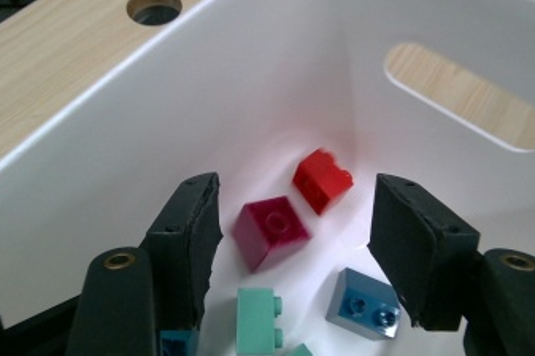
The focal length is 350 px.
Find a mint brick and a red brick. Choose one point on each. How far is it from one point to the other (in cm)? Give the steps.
Mint brick: pixel (261, 320), depth ≈ 17.5 cm
Red brick: pixel (324, 180), depth ≈ 21.9 cm
Gap in the image plane ≈ 8.2 cm
Depth gap = 21.9 − 17.5 = 4.4 cm
Distance = √(gap in the image plane² + depth gap²) = √(8.2² + 4.4²) = 9.3 cm
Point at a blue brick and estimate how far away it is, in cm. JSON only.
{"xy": [364, 304], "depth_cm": 18.2}
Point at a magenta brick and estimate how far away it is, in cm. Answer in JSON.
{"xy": [273, 231], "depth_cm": 19.1}
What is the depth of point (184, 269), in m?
0.07
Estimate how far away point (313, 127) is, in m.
0.22
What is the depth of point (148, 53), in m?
0.10
